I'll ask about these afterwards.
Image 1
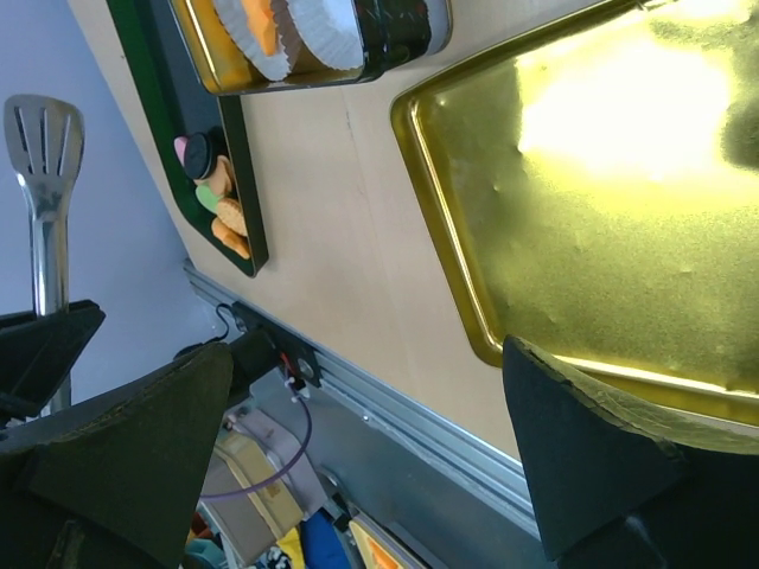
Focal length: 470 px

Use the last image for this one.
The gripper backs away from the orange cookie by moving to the right.
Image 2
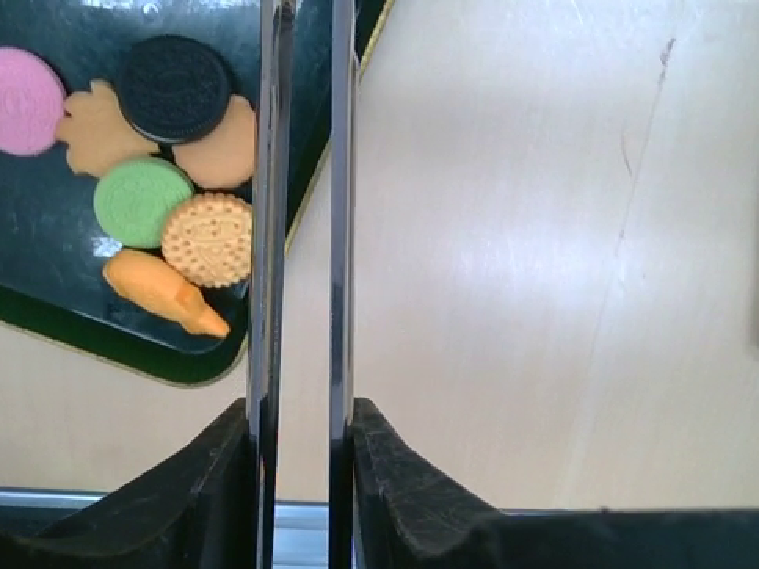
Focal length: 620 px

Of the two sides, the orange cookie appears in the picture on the left.
